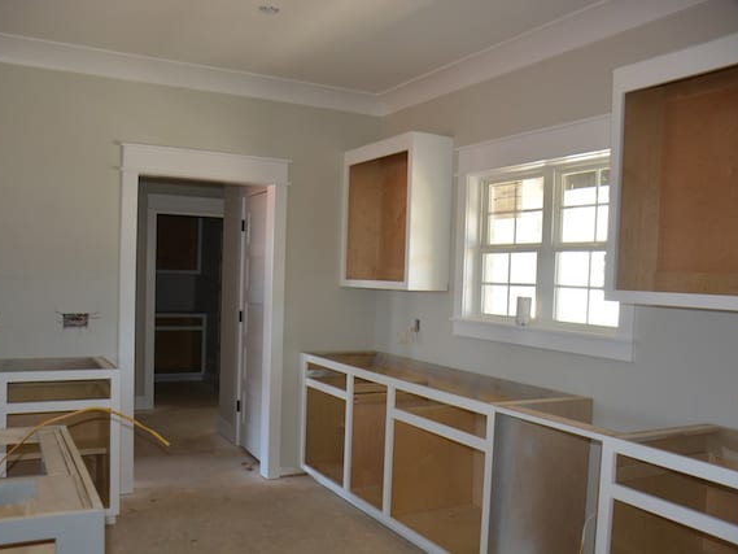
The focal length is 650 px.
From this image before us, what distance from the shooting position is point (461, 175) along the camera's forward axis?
4.11m

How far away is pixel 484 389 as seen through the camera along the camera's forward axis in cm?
386

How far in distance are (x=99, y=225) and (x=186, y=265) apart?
463cm

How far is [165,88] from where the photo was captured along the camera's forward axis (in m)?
4.30

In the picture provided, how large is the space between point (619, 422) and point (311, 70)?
9.34 ft

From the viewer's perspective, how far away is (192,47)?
12.8 feet

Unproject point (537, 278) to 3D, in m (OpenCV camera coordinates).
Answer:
(0.94, 0.01, 3.66)

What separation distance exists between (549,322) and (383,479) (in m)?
1.30

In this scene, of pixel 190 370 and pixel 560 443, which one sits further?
pixel 190 370

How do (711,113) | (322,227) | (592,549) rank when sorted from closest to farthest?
1. (711,113)
2. (592,549)
3. (322,227)

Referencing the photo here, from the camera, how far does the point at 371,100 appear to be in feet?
16.2

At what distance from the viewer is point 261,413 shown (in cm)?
489

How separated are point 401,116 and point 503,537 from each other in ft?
9.97

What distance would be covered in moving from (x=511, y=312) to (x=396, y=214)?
1.08 metres

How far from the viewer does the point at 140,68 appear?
13.7 ft

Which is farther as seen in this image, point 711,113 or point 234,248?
point 234,248

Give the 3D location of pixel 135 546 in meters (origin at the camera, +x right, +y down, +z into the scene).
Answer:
(-1.24, 1.44, 3.46)

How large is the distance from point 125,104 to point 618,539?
3.69 metres

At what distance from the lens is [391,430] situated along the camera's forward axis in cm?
368

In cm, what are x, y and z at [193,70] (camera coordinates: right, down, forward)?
(-116, -137, 432)

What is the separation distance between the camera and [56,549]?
4.51ft

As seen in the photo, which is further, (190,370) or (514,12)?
(190,370)

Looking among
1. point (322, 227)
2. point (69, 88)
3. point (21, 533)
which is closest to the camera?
point (21, 533)
